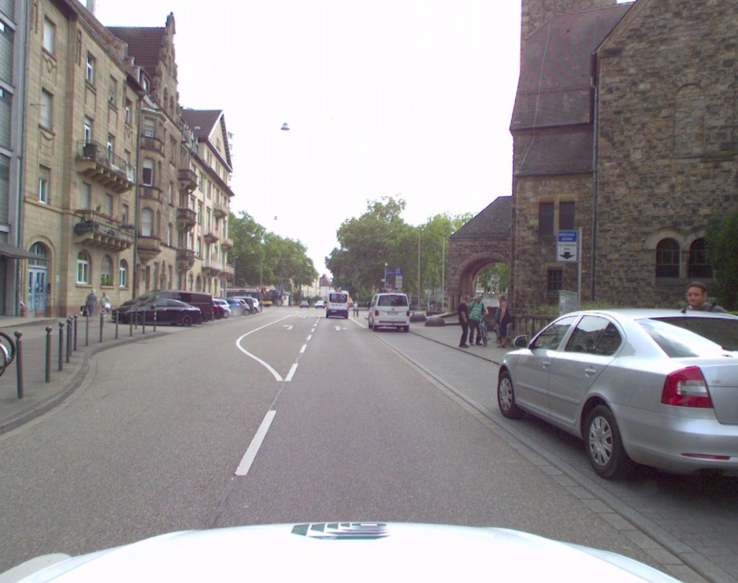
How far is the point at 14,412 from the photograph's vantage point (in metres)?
6.89

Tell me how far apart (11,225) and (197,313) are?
387 inches

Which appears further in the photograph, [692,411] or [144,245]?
[144,245]

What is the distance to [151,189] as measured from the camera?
41360 millimetres

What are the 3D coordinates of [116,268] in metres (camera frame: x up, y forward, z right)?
(1.42, 35.51, -16.00)

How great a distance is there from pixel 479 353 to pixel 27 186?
2151 cm

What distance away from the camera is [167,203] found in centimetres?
4813

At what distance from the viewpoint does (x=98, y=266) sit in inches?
1290

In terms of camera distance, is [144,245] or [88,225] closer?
[88,225]

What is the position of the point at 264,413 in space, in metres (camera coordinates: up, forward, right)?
(-1.61, 7.62, -1.42)

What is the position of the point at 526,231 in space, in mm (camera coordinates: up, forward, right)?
(2498, 25225, 6552)

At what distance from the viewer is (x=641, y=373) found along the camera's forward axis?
470cm

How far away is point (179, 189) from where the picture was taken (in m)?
51.7

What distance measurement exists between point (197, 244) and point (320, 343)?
141 feet

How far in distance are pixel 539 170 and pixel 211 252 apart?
4931 centimetres

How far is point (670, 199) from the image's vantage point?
21272 mm

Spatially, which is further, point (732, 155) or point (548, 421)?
point (732, 155)

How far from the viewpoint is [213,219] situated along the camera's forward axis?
68215 millimetres

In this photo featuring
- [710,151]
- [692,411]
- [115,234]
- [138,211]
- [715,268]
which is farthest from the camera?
[138,211]

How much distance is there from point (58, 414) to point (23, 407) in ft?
1.43

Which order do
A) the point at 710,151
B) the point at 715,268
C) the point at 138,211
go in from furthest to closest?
the point at 138,211
the point at 710,151
the point at 715,268

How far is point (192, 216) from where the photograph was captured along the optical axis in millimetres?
52992

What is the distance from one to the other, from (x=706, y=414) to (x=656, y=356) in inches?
22.4
